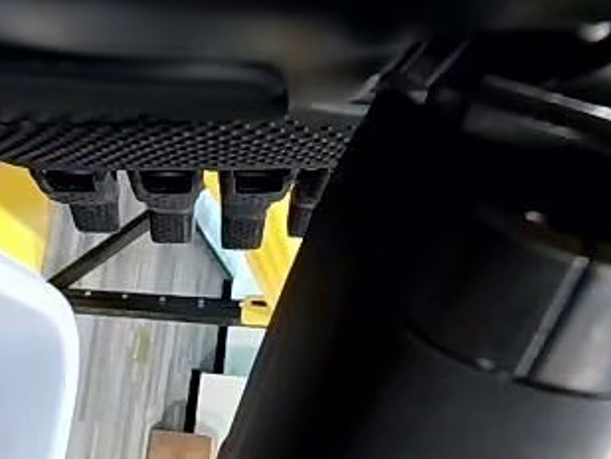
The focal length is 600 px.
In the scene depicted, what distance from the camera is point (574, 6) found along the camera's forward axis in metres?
0.05

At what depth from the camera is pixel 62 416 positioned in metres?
0.38

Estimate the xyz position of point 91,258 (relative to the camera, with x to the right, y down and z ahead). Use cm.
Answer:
(-28.9, 3.8, 77.6)

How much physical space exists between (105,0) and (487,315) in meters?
0.04

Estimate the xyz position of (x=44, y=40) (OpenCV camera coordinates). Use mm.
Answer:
(-24, -17, 54)

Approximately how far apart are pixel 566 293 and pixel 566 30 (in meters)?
0.02

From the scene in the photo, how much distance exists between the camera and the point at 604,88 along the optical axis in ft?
0.19

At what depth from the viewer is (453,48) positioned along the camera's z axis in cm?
5.6

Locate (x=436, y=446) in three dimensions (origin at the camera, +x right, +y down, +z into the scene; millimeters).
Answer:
(14, 23, 65)

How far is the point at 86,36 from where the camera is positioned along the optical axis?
53 mm

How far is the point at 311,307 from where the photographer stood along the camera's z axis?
71 mm

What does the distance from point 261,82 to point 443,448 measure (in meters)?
0.04

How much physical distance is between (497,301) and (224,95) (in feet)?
0.11

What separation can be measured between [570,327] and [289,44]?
3.6 centimetres

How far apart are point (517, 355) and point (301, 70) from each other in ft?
0.11

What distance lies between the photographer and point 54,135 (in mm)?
76

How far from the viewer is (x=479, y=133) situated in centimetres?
6.0

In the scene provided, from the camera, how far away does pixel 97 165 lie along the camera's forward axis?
9.0 centimetres
